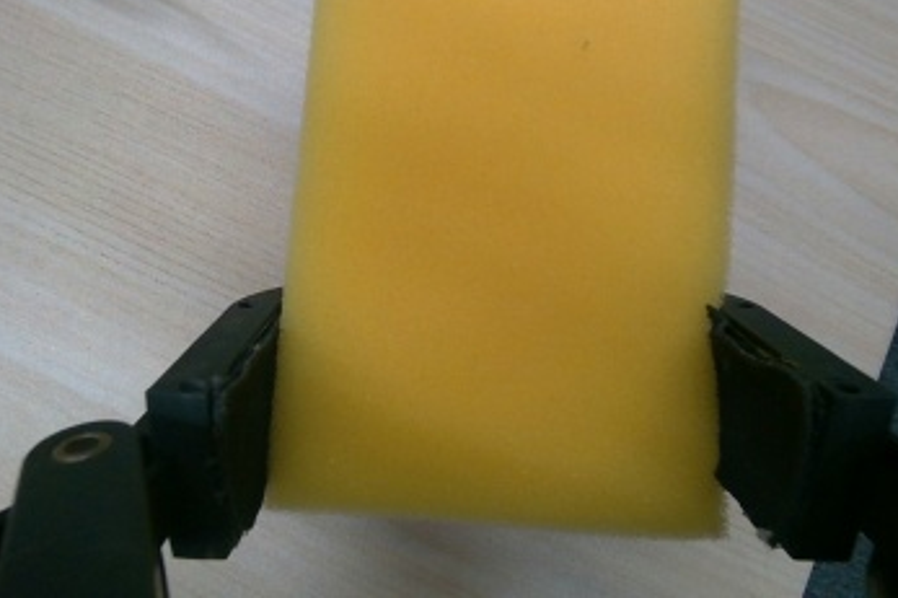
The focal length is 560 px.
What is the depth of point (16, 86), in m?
0.14
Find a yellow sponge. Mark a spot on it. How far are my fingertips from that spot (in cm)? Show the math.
Where the fingertips would meet: at (483, 319), depth ≈ 11.2 cm
Yellow sponge: at (505, 265), depth ≈ 8.7 cm
Ahead = object depth − fingertip depth = 8.7 − 11.2 = -2.5 cm
Right of the fingertips ≈ 0.1 cm
Down from the fingertips ≈ -1.0 cm
Straight-line distance = √(ahead² + right² + down²) = √((-2.5)² + 0.1² + (-1.0)²) = 2.7 cm
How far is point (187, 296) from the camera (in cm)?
13.9
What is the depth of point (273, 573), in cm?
13.1
